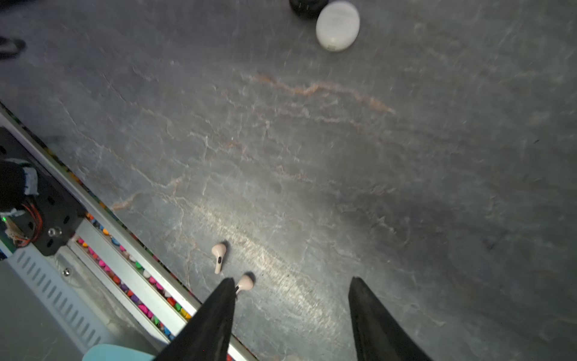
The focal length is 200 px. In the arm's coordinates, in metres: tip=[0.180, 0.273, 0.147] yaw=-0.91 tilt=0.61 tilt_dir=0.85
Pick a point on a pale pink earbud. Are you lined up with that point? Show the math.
Pale pink earbud: pixel (219, 250)
Spot straight below the gripper: (305, 237)
Offset right in the image ≈ -0.096 m
Offset up in the image ≈ -0.013 m
Image right, in the arm's axes = (cos(yaw), sin(yaw)) = (cos(-0.91), sin(-0.91)) = (0.614, -0.790)
Image up, in the arm's axes = (-sin(yaw), cos(yaw)) = (0.790, 0.614)
Move = offset right · image right + offset up · image up = -0.096 · (0.614, -0.790) + (-0.013) · (0.790, 0.614) = (-0.069, 0.068) m
Target = tip + move = (0.180, 0.273) + (-0.069, 0.068) = (0.111, 0.341) m
Distance to move = √((-0.069)² + 0.068²) = 0.097 m
Lined up (within 0.02 m)? 0.097 ≥ 0.02, so no
